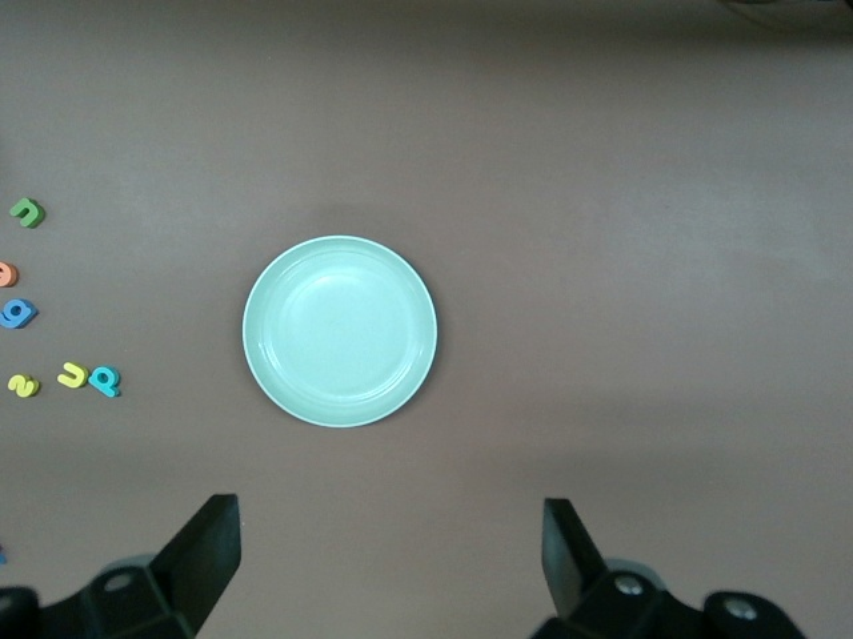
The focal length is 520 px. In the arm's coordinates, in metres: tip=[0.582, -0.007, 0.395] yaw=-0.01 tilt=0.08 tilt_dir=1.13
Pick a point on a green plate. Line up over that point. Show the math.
Green plate: pixel (339, 318)
Spot straight below the gripper: (404, 361)
Error right in the picture ≈ -0.068 m
Error up in the picture ≈ 0.046 m
Picture right, in the arm's axes = (cos(yaw), sin(yaw)) = (cos(-0.01), sin(-0.01)) = (1.000, -0.010)
Picture up, in the arm's axes = (-sin(yaw), cos(yaw)) = (0.010, 1.000)
Move = error right * picture right + error up * picture up = -0.068 * (1.000, -0.010) + 0.046 * (0.010, 1.000) = (-0.068, 0.047) m
Target = tip + move = (0.582, -0.007) + (-0.068, 0.047) = (0.514, 0.040) m
Length of the move = sqrt((-0.068)^2 + 0.047^2) = 0.083 m
Lined up before the move (within 0.02 m)? 0.083 >= 0.02, so no
